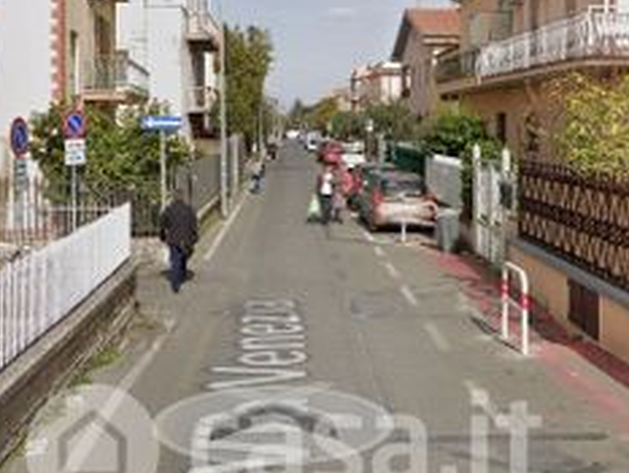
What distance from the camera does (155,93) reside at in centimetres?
3855

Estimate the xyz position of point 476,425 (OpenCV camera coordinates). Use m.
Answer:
(1.33, 1.54, 8.14)

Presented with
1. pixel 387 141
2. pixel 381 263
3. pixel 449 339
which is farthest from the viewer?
pixel 387 141

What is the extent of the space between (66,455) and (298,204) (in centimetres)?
2617

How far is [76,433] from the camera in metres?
7.89

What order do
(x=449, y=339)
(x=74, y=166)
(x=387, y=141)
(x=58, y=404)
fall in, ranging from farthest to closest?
(x=387, y=141)
(x=74, y=166)
(x=449, y=339)
(x=58, y=404)

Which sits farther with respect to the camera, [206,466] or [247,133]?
[247,133]

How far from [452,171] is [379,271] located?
7.64 meters

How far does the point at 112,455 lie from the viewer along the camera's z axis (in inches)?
289

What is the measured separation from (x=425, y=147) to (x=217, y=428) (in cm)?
2448

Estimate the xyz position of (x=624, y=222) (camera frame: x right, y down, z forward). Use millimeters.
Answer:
(3369, -159, 10677)

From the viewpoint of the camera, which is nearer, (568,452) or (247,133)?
(568,452)

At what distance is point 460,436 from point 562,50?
51.3 ft

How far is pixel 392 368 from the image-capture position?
33.4 ft

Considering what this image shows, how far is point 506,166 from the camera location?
18.2 m

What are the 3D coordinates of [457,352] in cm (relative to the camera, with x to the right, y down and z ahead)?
(159, 128, 1102)

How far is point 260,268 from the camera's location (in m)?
18.0

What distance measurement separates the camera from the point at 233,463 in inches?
280

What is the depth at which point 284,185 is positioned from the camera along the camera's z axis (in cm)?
4364

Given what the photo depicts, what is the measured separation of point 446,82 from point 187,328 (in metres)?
24.4

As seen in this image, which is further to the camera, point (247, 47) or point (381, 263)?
point (247, 47)

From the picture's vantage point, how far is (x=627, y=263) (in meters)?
10.7

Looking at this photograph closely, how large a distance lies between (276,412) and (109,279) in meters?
4.69
